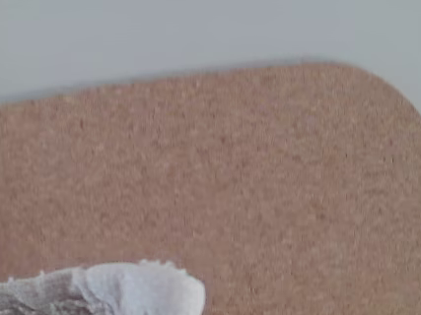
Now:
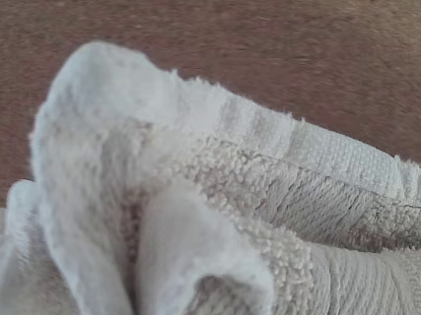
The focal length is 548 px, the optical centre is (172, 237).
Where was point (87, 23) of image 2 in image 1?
out of view
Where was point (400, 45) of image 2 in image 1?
out of view
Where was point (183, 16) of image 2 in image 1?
out of view
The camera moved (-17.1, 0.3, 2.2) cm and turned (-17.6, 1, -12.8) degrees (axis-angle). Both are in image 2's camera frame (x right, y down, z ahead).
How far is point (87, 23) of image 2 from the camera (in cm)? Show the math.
Same point in image 1: out of view, so can't triangulate
Depth by eye ≈ 16.0 cm
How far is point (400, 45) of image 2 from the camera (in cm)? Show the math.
Same point in image 1: out of view, so can't triangulate
Depth by eye ≈ 15.6 cm
